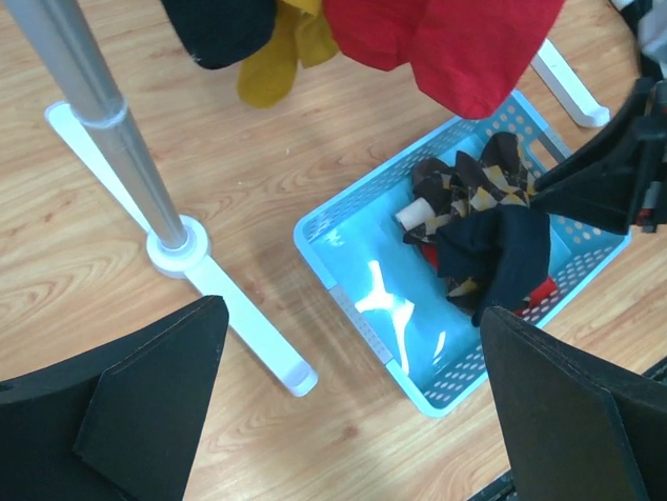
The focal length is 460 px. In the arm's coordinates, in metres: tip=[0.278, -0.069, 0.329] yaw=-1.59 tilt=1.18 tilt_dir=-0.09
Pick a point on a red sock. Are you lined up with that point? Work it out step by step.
Red sock: pixel (481, 35)
Going straight down, the gripper lands at: (298, 363)
Offset right in the picture ~ 0.098 m
Offset up in the picture ~ 0.202 m
Picture right, in the arm's axes = (cos(yaw), sin(yaw)) = (cos(-1.59), sin(-1.59)) = (-0.019, -1.000)
Picture up, in the arm's axes = (-sin(yaw), cos(yaw)) = (1.000, -0.019)
Move = offset right * picture right + offset up * picture up = 0.098 * (-0.019, -1.000) + 0.202 * (1.000, -0.019) = (0.200, -0.102) m
Goal = tip + move = (0.278, -0.069) + (0.200, -0.102) = (0.478, -0.171) m
Distance to move = sqrt(0.200**2 + (-0.102)**2) = 0.225 m
Lined up (within 0.02 m)? 0.225 >= 0.02, so no
